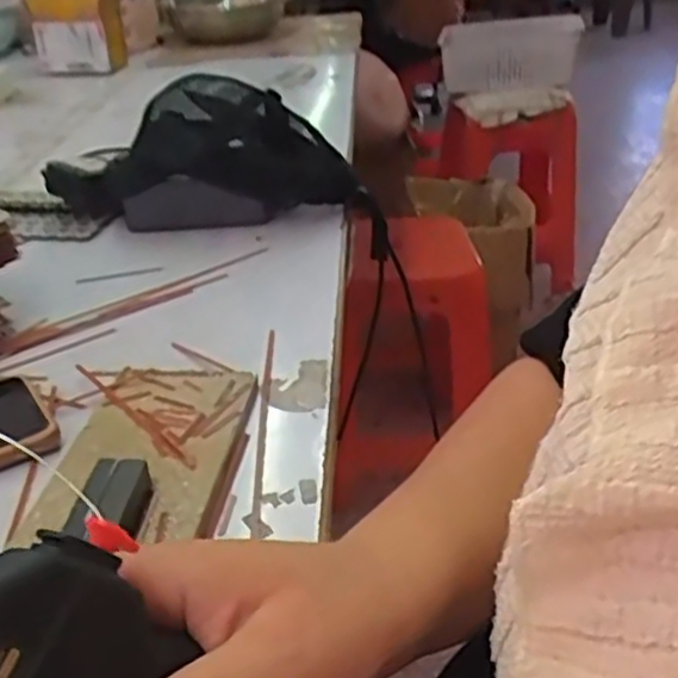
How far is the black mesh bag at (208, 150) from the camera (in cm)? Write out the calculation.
Endpoints: (42, 176), (366, 190)
Physical size ≈ 29.4 cm
Apparent size = √((366 - 42)² + (190 - 176)²) = 324 px
Focal length ≈ 810 px
Distance = focal length · physical size / apparent size = 810 · 29.4 / 324 = 73.5 cm
